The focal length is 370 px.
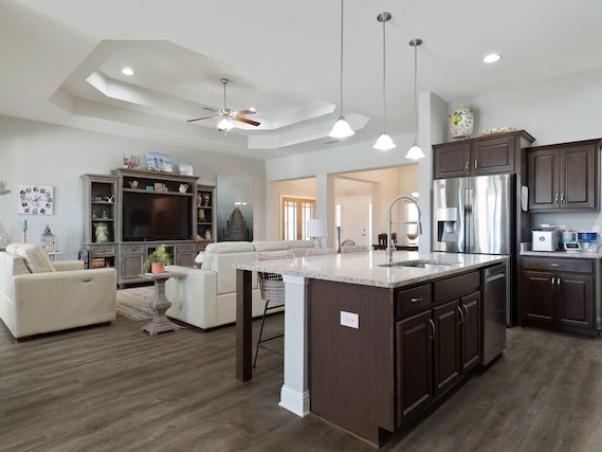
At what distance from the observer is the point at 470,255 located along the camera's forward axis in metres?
3.58

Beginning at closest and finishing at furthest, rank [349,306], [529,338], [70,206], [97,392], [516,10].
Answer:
[349,306] < [97,392] < [516,10] < [529,338] < [70,206]

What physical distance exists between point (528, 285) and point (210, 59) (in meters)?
4.73

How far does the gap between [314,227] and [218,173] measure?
11.1ft

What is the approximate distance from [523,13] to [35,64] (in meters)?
4.85

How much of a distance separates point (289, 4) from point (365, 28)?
30.1 inches

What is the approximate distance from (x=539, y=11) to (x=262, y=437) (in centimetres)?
381

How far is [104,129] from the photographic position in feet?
21.6

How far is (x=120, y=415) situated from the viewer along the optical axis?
7.37 ft

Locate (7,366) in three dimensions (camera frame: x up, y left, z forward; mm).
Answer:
(-1157, 2413, 2968)

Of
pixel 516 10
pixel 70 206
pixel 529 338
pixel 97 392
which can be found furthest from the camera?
pixel 70 206

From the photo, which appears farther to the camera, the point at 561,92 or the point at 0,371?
the point at 561,92

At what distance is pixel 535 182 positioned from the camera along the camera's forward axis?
4347 millimetres

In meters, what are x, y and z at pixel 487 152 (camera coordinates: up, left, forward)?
(0.86, -2.20, 4.39)

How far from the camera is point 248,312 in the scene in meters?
2.77

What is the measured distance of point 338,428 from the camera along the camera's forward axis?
214 centimetres

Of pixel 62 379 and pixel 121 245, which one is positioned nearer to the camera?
pixel 62 379

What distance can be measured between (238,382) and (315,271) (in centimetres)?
117

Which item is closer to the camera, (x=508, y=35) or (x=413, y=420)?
(x=413, y=420)

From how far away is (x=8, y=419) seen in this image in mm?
2178

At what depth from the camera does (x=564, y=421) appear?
2.25m

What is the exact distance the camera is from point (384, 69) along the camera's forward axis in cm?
407

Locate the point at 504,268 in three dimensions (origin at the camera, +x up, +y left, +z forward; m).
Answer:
(-0.38, -1.83, 3.36)
